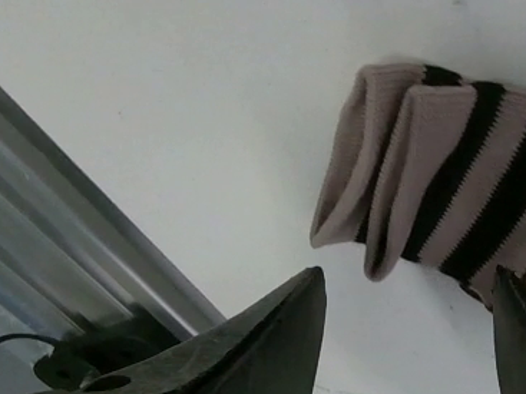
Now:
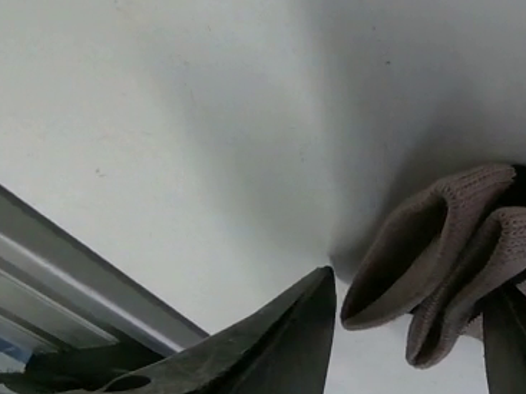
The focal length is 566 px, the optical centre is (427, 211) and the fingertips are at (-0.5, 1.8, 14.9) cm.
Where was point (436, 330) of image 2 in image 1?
[384, 234]
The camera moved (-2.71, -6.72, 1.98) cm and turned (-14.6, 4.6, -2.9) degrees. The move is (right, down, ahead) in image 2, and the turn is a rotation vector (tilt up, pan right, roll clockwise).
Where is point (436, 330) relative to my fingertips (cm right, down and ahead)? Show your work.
Same point in image 1: (384, 234)
Lens distortion: small
With the camera's turn undone = (384, 234) rotated by (14.6, -4.6, 2.9) degrees = (339, 84)
Shift in y = 84 − 330 = -246 px
Pixels from centre = 84 − 211 = -127 px
Depth = (focal length × move down − pixels from centre × move ahead) / shift = (566 × (-6.72) − (-127) × 1.98) / (-246) = (-3803.52 − (-251.46)) / (-246) = -3552.06 / (-246) = 14.4 cm
Right of the camera = (x − centre x) × depth / focal length = (436 − 427) × 14.4 / 566 = 0.2 cm
Down from the camera = (y − centre y) × depth / focal length = (330 − 211) × 14.4 / 566 = 3.0 cm
Offset = (right, down, depth) − fingertips = (0.2, 3.0, 14.4) − (-0.5, 1.8, 14.9) = (0.7, 1.2, -0.5) cm
Would the fingertips close on that exact spot? yes
